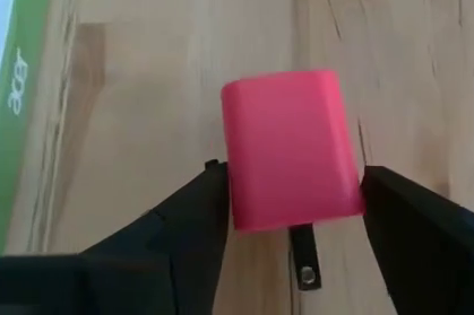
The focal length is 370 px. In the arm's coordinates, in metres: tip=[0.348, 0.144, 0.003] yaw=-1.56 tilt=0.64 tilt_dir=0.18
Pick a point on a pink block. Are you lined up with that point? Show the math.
Pink block: pixel (291, 149)
Going straight down, the gripper lands at: (299, 174)
Offset right in the picture ≈ -0.001 m
Offset up in the picture ≈ 0.005 m
Picture right, in the arm's axes = (cos(yaw), sin(yaw)) = (cos(-1.56), sin(-1.56)) = (0.011, -1.000)
Picture up, in the arm's axes = (-sin(yaw), cos(yaw)) = (1.000, 0.011)
Move = offset right · picture right + offset up · picture up = -0.001 · (0.011, -1.000) + 0.005 · (1.000, 0.011) = (0.005, 0.001) m
New position = tip + move = (0.348, 0.144) + (0.005, 0.001) = (0.353, 0.145) m
Distance to move = √(0.005² + 0.001²) = 0.005 m
Lined up (within 0.02 m)? 0.005 < 0.02, so yes
